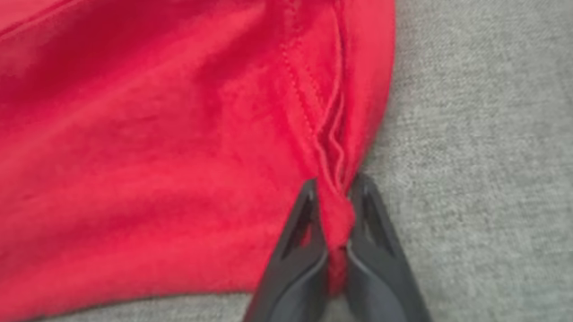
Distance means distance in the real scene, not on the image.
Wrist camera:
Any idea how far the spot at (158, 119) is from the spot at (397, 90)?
6.2 centimeters.

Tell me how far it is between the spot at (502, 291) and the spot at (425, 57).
6.1 centimeters.

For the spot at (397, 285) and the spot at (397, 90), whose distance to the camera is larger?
The spot at (397, 90).

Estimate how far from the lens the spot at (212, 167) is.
11.1 centimeters.

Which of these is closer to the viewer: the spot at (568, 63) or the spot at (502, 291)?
The spot at (502, 291).

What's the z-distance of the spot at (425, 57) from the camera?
11.3 centimeters.

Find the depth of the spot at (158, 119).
11.7 centimeters.

